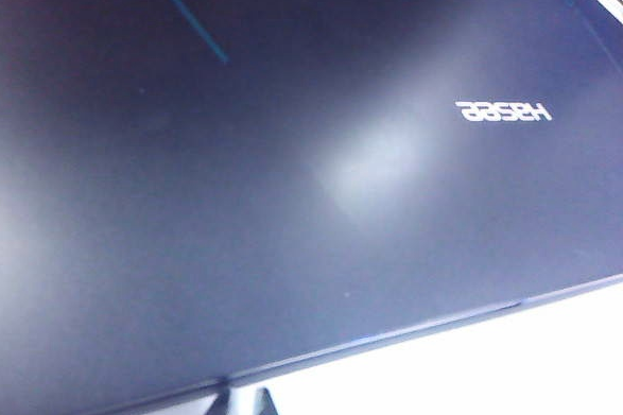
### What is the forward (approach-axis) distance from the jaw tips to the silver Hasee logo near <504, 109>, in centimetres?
around 12.1 cm

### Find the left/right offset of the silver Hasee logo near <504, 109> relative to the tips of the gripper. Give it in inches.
3.6 in to the right

